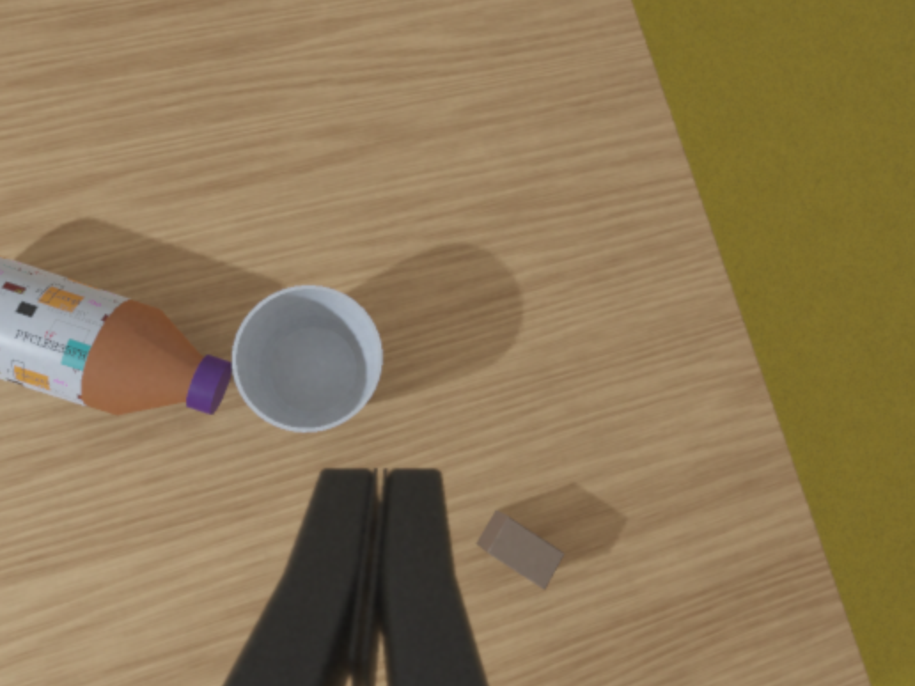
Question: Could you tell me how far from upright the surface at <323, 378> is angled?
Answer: ~90°.

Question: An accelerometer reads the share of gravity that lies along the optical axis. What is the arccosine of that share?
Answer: ~12°.

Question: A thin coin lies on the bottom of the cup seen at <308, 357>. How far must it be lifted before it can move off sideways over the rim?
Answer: ~0.059 m.

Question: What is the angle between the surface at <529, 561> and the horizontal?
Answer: ~0°.

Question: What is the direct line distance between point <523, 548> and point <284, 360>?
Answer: ~0.172 m.

